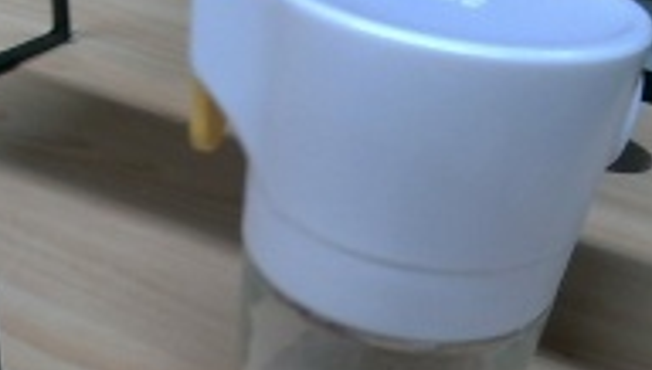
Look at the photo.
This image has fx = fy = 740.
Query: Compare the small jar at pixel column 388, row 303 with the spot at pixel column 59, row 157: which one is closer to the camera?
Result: small jar at pixel column 388, row 303
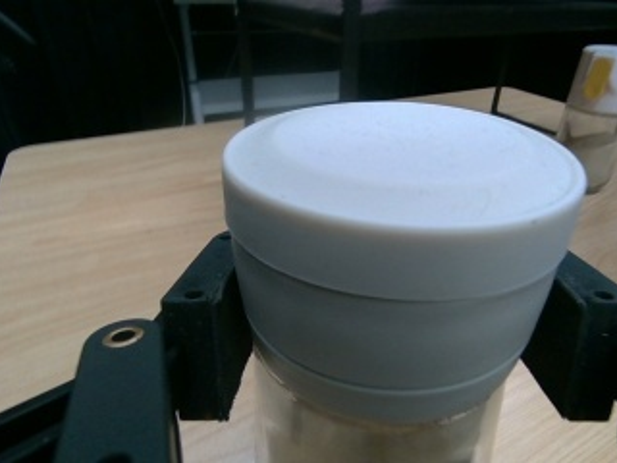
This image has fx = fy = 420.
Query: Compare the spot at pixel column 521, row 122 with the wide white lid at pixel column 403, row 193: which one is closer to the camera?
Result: wide white lid at pixel column 403, row 193
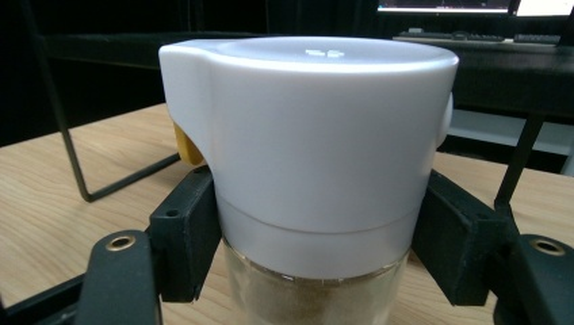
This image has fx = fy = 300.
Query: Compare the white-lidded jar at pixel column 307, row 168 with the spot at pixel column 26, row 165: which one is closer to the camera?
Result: white-lidded jar at pixel column 307, row 168
